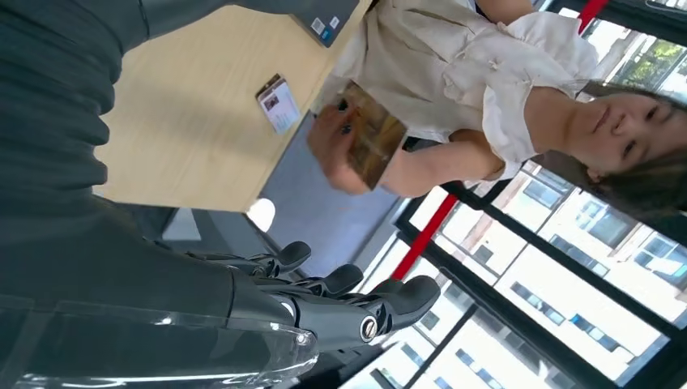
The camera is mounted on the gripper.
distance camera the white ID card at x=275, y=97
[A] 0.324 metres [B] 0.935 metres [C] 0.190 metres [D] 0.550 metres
[D]
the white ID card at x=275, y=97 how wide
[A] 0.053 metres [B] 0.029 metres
[A]
